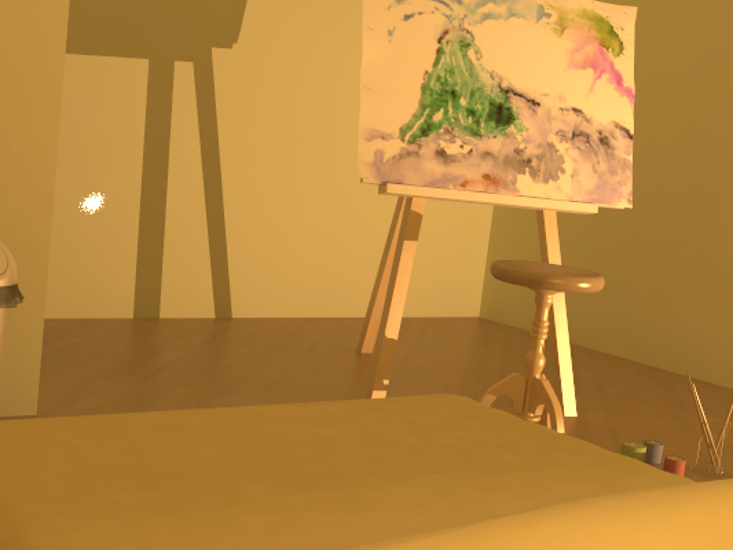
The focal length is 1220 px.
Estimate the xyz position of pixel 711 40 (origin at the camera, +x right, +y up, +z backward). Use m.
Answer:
(1.49, 1.01, -5.27)

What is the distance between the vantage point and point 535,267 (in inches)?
151

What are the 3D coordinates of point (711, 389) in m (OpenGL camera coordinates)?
(1.44, -0.48, -5.07)

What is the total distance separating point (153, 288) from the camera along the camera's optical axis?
5195mm

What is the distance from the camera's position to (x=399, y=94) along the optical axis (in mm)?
3956

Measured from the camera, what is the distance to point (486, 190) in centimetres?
406

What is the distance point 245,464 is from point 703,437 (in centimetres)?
227

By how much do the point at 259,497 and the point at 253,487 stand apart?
0.14 ft

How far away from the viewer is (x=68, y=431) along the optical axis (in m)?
1.77

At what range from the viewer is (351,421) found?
2.01 meters

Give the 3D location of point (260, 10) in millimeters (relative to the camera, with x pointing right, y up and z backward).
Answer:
(-455, 1139, -5290)

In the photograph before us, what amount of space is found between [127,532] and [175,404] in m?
2.39

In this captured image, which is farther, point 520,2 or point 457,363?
point 457,363

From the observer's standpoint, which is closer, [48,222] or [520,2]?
[48,222]

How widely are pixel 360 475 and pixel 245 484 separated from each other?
0.19 m

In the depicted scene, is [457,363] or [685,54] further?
[685,54]

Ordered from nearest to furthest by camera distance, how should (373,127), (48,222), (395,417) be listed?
(395,417) < (48,222) < (373,127)

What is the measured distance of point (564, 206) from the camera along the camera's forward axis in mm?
4162

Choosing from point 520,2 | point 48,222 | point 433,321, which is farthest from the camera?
point 433,321

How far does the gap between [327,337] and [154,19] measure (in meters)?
1.50

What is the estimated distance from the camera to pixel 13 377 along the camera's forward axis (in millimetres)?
3389

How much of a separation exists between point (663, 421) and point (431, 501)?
2.88 m

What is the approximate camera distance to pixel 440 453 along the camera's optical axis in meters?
1.88
